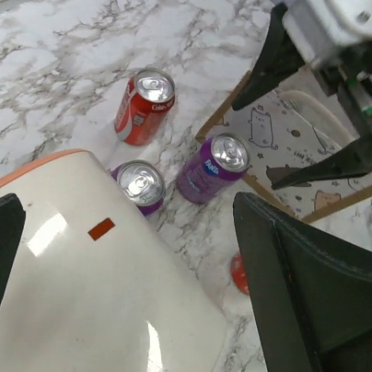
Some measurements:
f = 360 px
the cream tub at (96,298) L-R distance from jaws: 0.8 inches to the left
